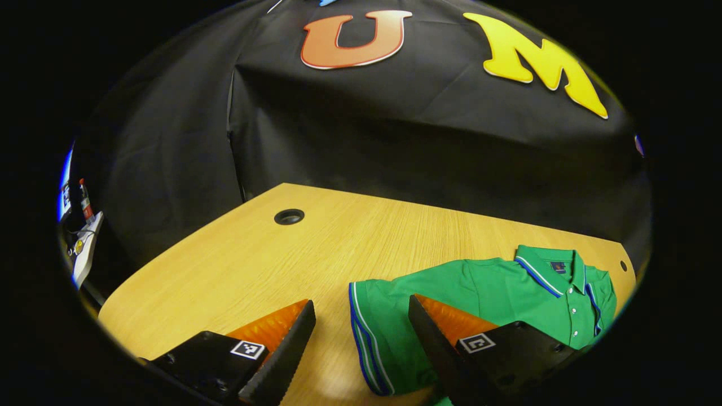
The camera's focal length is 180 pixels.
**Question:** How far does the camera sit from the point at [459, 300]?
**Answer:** 5.6 in

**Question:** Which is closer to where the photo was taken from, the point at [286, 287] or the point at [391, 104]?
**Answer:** the point at [286, 287]

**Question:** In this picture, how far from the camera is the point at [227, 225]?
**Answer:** 10.0 in

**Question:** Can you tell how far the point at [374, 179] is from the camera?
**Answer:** 16.1 in

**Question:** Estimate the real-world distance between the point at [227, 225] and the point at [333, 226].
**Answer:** 7.6 in

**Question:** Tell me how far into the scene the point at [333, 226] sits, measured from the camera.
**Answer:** 10.4 in

